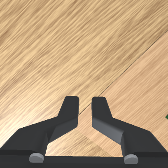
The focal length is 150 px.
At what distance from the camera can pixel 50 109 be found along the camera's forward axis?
0.240 metres

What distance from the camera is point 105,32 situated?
20.9 centimetres

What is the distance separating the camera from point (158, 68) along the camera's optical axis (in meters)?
0.231

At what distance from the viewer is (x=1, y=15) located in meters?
0.192

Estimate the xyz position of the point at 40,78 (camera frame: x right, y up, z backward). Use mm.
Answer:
(-63, 7, -222)

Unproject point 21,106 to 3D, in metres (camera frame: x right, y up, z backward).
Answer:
(-0.095, -0.035, -0.234)

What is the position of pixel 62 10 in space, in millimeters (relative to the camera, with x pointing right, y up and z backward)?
(-27, 93, -196)

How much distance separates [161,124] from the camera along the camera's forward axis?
26.7 centimetres

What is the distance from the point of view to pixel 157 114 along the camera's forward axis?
0.849 feet

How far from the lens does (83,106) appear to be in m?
0.243

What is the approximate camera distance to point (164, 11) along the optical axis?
0.206 meters

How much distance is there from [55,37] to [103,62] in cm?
7.4

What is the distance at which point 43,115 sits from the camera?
24.2cm
